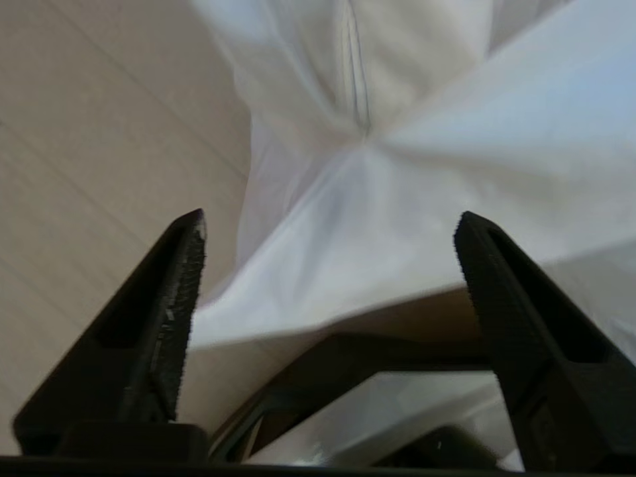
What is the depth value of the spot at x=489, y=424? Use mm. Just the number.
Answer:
472
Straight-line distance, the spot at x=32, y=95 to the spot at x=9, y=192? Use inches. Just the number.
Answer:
7.1
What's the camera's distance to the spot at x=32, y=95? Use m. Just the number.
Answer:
0.678
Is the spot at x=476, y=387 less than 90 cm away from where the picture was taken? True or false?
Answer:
True
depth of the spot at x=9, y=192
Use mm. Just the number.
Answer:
729
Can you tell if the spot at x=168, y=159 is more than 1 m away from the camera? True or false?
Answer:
False
